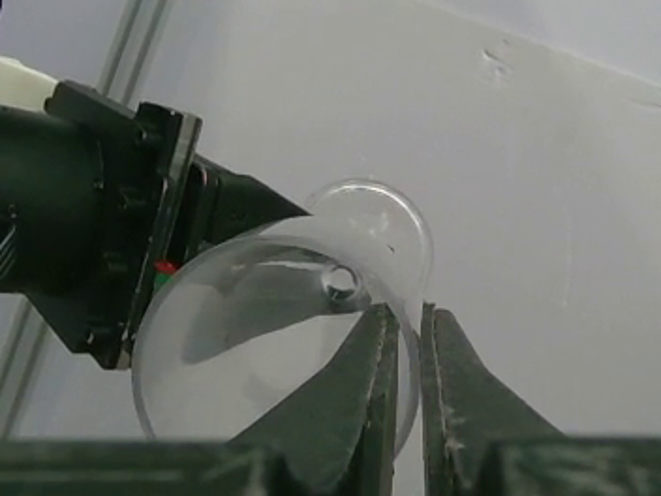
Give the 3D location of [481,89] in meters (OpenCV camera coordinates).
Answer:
(0.118, -0.123, 0.562)

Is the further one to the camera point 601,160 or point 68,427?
point 68,427

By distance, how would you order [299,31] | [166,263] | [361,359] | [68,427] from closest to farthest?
1. [361,359]
2. [166,263]
3. [299,31]
4. [68,427]

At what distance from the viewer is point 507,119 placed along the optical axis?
549 mm

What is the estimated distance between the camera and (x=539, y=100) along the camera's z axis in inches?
21.09

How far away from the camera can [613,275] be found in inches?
19.60

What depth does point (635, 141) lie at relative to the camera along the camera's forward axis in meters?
0.495

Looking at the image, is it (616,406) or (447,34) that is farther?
(447,34)

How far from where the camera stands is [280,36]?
672 mm

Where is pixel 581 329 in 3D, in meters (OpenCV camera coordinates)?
(0.178, 0.058, 0.507)

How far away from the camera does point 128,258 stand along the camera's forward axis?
0.737ft

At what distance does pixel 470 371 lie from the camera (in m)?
0.104

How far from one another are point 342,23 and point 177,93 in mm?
192

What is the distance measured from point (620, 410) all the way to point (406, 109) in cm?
28.4

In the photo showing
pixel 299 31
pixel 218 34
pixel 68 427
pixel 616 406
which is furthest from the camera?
pixel 68 427

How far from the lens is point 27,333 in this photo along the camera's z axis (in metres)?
0.800

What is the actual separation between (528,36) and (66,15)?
0.433m

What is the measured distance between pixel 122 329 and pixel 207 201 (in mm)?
45

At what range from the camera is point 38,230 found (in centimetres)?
21.7

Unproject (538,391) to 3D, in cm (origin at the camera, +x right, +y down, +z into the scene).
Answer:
(15.1, 10.4, 52.2)

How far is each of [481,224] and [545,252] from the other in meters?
0.055

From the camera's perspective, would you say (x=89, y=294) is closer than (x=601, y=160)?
Yes

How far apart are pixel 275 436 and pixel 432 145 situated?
516 mm
